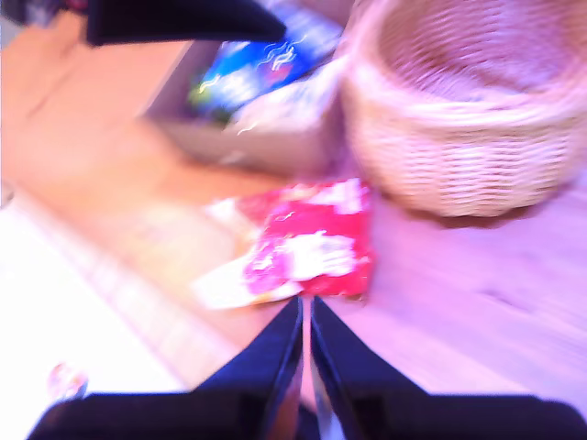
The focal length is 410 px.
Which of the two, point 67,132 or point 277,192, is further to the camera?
point 67,132

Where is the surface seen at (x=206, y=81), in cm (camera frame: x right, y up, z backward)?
(-9.9, 15.1, -44.4)

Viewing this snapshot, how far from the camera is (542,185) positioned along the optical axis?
0.924ft

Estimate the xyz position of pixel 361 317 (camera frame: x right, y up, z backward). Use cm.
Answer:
(4.8, -7.4, -32.0)

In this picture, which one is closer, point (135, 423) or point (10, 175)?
point (135, 423)

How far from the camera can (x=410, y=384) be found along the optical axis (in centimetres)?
8.1

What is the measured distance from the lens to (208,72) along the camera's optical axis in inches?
17.87

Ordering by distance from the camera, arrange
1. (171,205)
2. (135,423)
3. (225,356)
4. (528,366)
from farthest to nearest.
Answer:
(171,205) → (225,356) → (528,366) → (135,423)

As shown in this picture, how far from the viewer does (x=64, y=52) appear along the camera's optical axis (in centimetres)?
69.7

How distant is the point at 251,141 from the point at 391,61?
0.463ft

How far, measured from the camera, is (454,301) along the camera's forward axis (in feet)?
1.005

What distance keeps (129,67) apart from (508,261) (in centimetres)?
56.4

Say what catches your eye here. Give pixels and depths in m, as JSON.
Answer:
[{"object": "basket", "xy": [469, 110], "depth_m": 0.238}, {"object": "red bag", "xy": [308, 242], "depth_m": 0.324}, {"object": "blue bag", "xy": [251, 74], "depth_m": 0.441}, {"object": "box", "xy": [248, 138], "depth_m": 0.365}]

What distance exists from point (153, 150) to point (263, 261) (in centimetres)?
25.0

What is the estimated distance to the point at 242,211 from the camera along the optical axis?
1.331 ft

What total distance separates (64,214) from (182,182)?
0.502ft

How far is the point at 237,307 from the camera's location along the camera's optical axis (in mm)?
357

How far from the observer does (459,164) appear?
0.263 metres
